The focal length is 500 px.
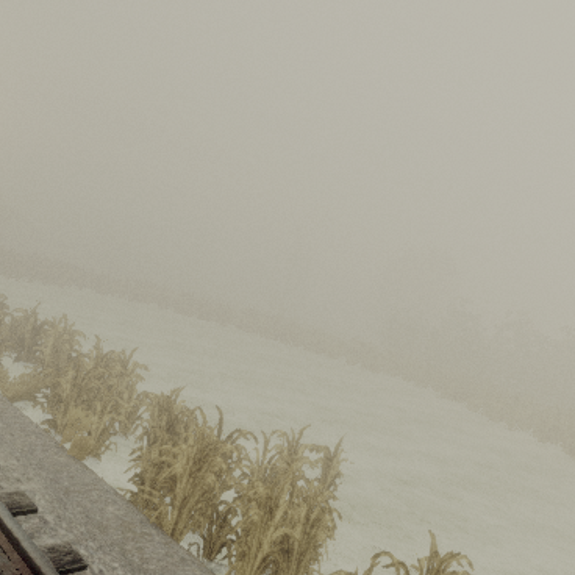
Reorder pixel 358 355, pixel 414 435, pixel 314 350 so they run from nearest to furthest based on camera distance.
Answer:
1. pixel 414 435
2. pixel 358 355
3. pixel 314 350

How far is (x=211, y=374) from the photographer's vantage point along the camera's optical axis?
75.7 feet

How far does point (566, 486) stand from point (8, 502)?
698 inches

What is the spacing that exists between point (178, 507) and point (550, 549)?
895cm

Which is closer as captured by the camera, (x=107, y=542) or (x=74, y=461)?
(x=107, y=542)

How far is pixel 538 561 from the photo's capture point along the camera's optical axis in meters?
9.98

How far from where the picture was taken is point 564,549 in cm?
1090

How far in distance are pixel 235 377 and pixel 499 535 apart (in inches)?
576

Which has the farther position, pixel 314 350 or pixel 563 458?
pixel 314 350

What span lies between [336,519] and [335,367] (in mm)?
25234

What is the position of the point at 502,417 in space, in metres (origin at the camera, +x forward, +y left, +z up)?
(25.61, -11.79, -7.23)

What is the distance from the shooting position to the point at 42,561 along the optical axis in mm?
4773

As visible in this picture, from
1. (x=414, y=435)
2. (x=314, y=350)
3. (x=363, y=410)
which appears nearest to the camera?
(x=414, y=435)

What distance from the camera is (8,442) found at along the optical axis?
26.6 feet

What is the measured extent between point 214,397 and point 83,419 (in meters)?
10.1

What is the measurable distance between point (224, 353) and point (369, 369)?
1020 cm

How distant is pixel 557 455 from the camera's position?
21385mm

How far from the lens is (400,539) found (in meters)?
9.84

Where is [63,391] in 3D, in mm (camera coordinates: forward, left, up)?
(10720, 4323, -2121)

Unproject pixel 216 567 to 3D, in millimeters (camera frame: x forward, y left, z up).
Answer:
(6975, 904, -3855)

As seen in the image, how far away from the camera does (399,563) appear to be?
192 inches
